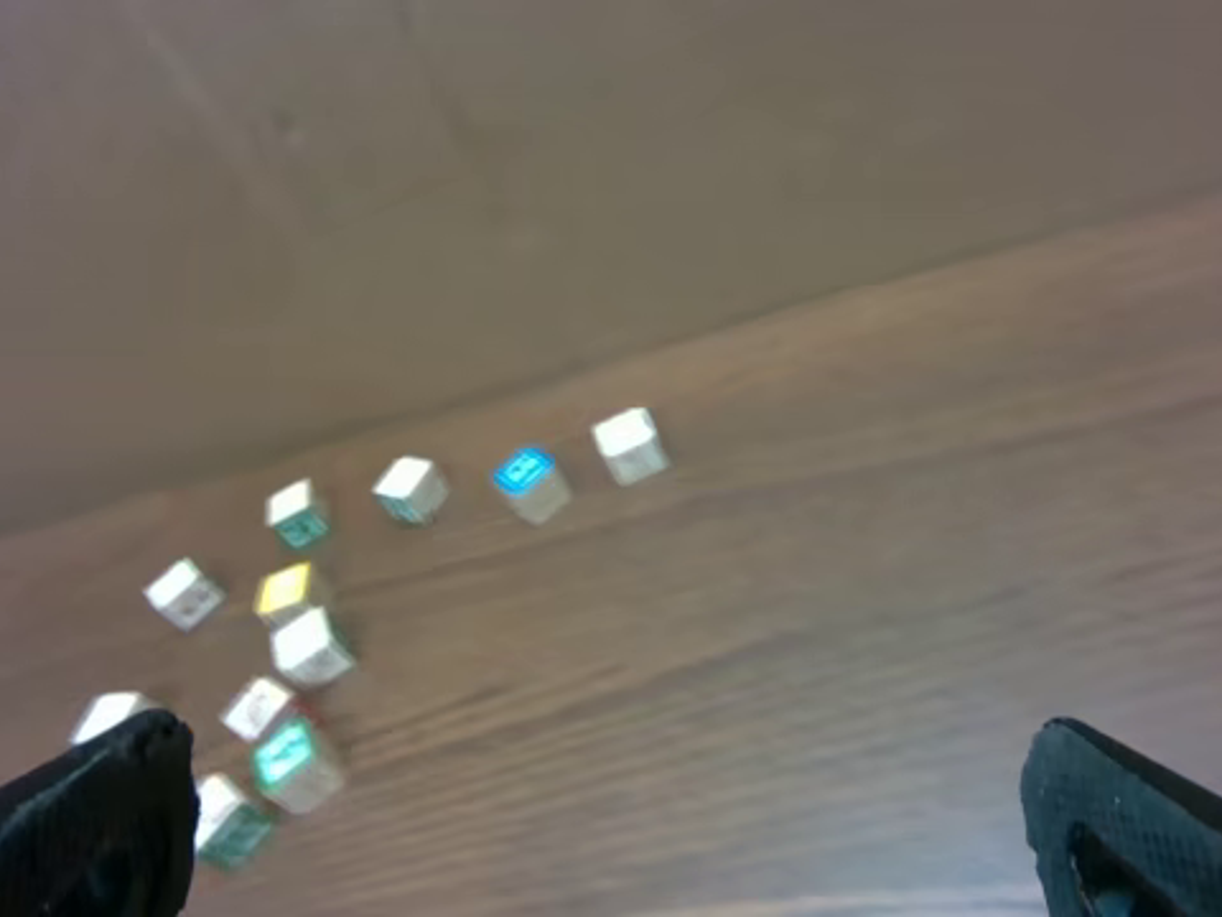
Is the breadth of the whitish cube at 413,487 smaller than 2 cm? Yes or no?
no
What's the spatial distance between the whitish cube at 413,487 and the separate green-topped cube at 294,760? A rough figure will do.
approx. 18 cm
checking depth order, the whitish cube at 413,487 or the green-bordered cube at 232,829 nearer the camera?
the green-bordered cube
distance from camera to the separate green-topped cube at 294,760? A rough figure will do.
approx. 41 cm
